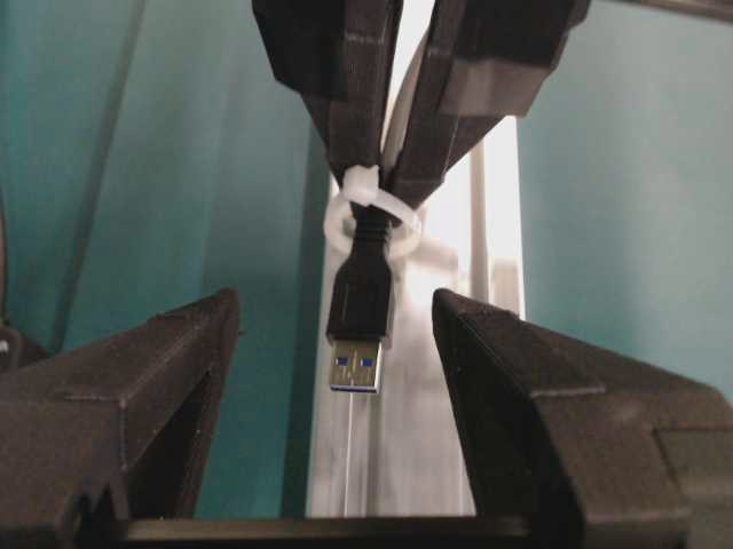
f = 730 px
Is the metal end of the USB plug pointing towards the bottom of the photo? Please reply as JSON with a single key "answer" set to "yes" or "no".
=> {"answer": "yes"}
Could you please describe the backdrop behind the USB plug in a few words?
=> Teal surface with a pale metallic strip
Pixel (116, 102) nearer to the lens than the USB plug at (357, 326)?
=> no
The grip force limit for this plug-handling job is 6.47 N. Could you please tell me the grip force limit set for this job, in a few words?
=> 6.47 N
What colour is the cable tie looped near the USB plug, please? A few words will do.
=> White
